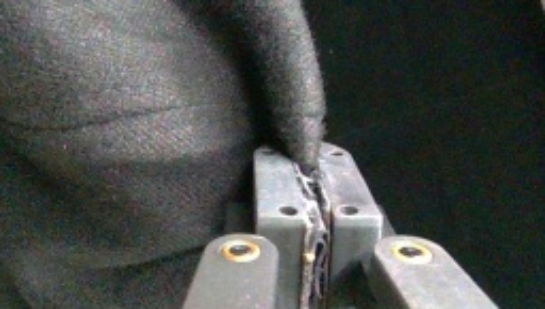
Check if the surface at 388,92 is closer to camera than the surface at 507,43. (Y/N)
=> N
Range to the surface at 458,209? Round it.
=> 119cm
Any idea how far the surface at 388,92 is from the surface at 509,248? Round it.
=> 49cm
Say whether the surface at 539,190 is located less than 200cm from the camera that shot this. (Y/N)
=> Y
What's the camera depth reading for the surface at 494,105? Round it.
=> 111cm
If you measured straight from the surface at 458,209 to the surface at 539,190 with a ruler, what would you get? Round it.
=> 19cm
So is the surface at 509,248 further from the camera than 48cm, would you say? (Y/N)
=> Y
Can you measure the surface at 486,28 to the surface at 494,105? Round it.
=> 18cm
